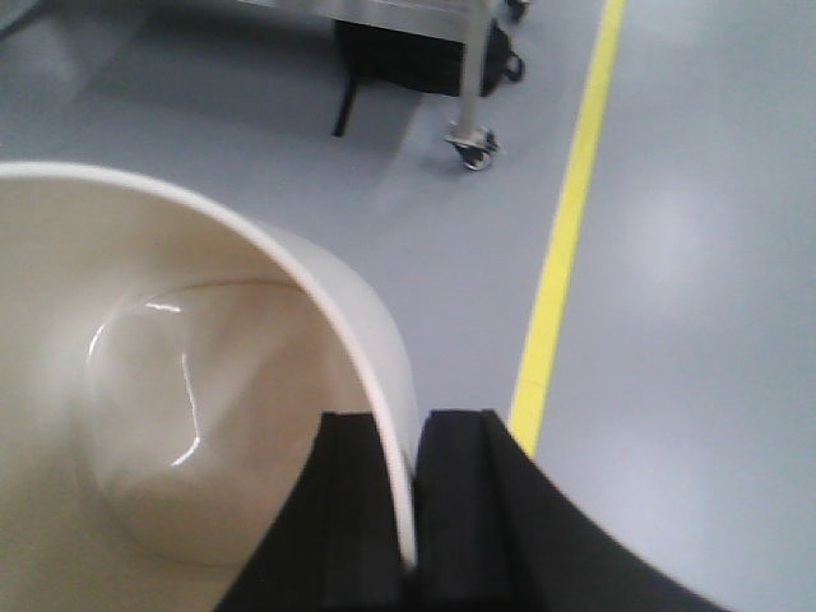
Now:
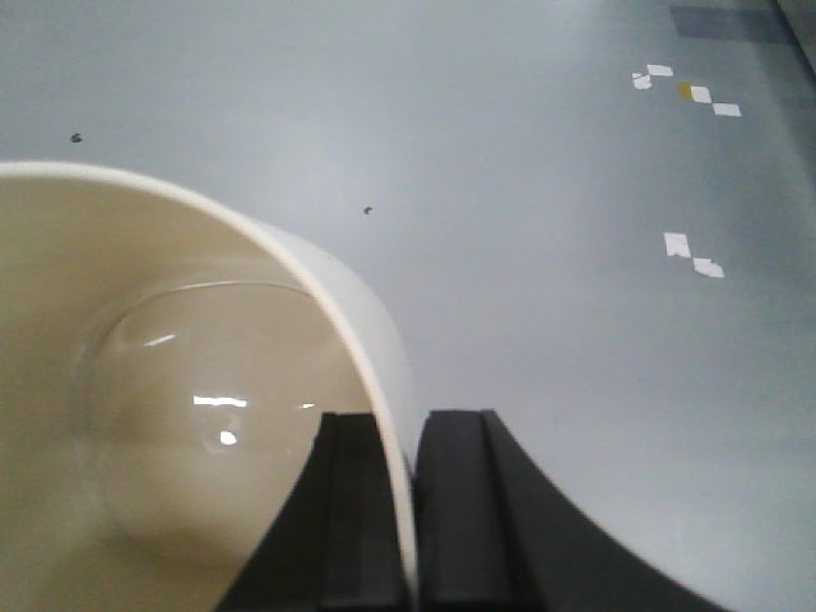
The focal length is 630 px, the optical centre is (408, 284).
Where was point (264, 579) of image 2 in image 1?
on the gripper
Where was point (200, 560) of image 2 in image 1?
moved
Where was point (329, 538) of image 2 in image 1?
on the gripper
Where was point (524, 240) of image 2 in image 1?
[299, 196]
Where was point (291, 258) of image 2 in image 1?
moved
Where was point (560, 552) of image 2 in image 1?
on the gripper
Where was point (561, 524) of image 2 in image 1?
on the gripper
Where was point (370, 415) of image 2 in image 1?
on the gripper
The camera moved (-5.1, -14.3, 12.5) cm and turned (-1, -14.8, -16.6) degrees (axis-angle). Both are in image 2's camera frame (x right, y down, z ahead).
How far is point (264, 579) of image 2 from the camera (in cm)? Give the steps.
Same point in image 1: it moves with the camera, so can't triangulate
Estimated depth ≈ 7.2 cm
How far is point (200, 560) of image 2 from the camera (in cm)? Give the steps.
Same point in image 1: it moved, so can't triangulate
Estimated depth ≈ 16.6 cm
